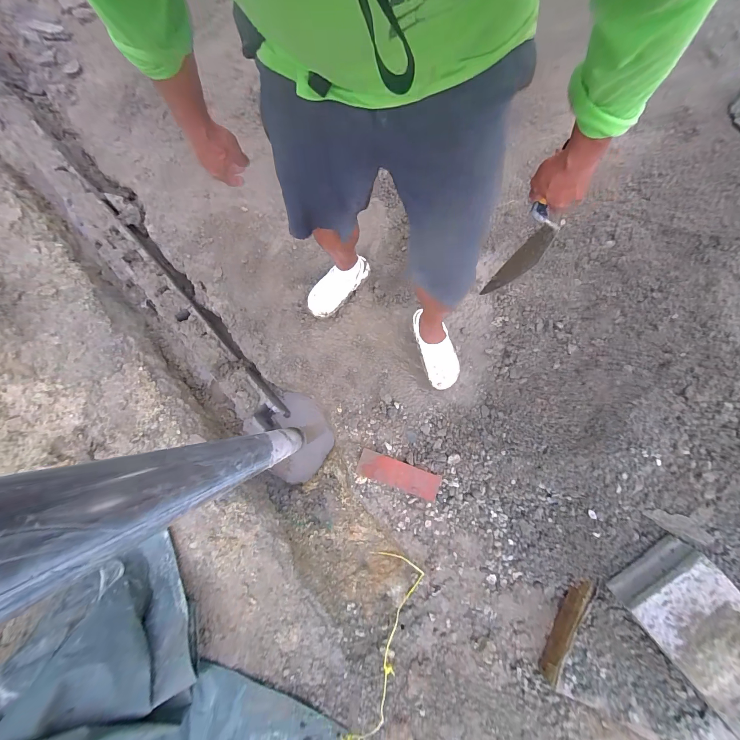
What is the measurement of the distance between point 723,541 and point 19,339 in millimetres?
2091

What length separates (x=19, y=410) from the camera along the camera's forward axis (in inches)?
38.97

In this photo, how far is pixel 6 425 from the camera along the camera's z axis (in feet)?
3.160

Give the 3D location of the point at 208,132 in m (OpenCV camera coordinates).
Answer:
(-0.253, -0.371, 0.504)

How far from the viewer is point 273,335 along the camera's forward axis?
1106mm

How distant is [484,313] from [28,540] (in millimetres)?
1167

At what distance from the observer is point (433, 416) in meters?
1.045

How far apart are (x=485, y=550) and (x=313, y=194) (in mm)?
1044

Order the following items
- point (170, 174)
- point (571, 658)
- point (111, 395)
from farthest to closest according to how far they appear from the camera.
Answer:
1. point (170, 174)
2. point (111, 395)
3. point (571, 658)

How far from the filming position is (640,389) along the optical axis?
85.5cm

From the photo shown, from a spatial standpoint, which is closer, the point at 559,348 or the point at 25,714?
the point at 25,714

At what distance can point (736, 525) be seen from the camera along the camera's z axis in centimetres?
75.4

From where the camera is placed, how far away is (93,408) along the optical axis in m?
1.051

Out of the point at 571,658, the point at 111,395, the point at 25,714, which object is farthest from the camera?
the point at 111,395

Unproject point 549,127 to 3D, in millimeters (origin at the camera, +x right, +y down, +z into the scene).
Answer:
(718, -969, 1286)

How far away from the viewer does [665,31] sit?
261 mm

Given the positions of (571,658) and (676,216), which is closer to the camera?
(571,658)

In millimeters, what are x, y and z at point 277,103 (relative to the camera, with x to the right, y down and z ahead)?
(-139, -400, 483)

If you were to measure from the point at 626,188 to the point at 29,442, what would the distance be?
217.8cm

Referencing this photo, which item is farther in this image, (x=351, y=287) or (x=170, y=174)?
(x=170, y=174)

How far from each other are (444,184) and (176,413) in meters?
1.031

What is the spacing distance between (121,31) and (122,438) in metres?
1.034

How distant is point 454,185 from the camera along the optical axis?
467 millimetres
